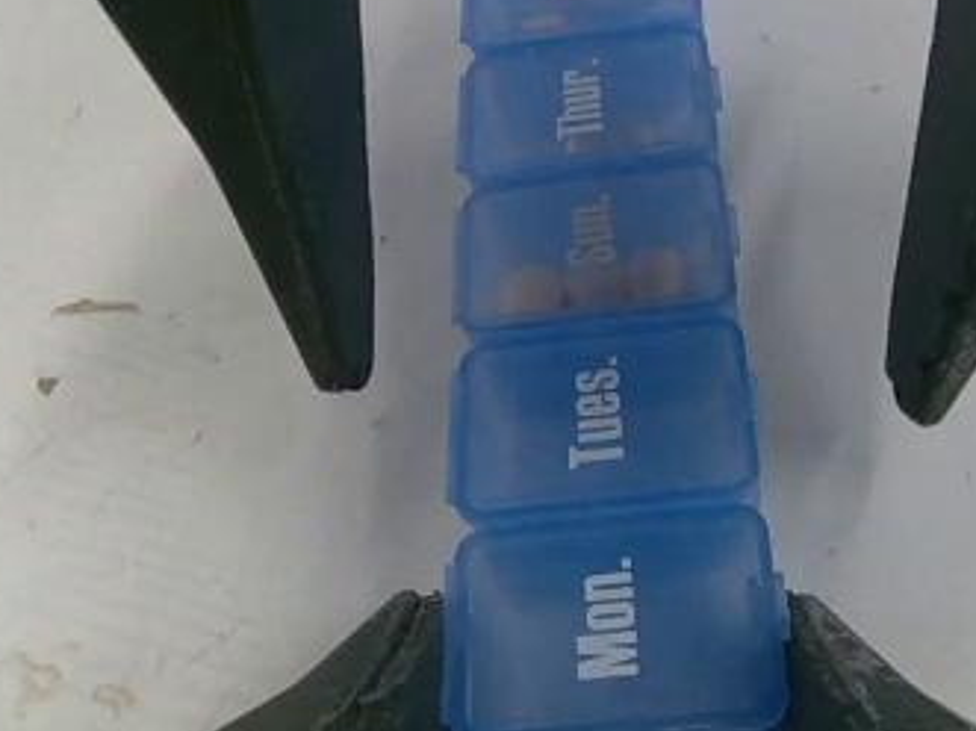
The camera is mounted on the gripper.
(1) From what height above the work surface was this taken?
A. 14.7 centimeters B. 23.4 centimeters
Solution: A.
